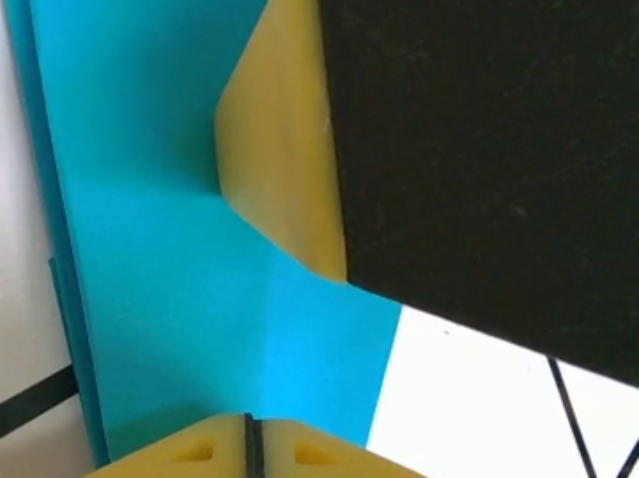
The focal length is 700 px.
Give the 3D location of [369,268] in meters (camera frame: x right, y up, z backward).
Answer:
(0.005, -0.003, -0.077)

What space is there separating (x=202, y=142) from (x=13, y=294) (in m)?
0.040

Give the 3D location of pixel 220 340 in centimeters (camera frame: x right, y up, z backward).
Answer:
(-1.6, -1.6, -11.1)

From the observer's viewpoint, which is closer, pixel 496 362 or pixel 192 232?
pixel 192 232

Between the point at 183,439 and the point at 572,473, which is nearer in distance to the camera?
the point at 183,439

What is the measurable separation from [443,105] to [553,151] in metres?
0.011

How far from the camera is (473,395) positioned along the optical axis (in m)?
0.159

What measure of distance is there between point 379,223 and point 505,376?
0.349 feet

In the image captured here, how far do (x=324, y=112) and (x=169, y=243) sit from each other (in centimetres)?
3.9

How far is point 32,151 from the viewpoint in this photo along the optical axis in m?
0.093

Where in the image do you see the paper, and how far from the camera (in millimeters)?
[163,177], 106 millimeters

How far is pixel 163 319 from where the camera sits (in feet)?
0.339

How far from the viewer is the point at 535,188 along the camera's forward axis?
0.066m

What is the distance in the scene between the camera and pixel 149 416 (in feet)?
0.328

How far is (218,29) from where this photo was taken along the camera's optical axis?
11.8 cm

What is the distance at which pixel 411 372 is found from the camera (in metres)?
0.145

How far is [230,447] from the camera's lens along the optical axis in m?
0.083

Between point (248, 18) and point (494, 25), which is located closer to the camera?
point (494, 25)
